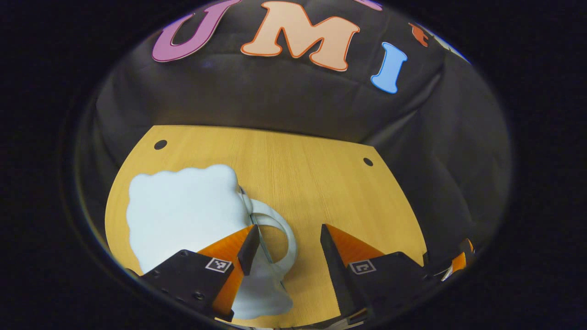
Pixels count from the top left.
**Question:** For the log: distance between pixel (357,172) and pixel (319,165) (cm)? Just the number.
**Answer:** 16.6

**Question:** How much greater is the camera distance to pixel (268,121) than to pixel (265,85) (cm)? Just the number.
**Answer:** 13.0

**Question:** is pixel (197,92) nearer to camera compared to pixel (357,172)
**Answer:** yes

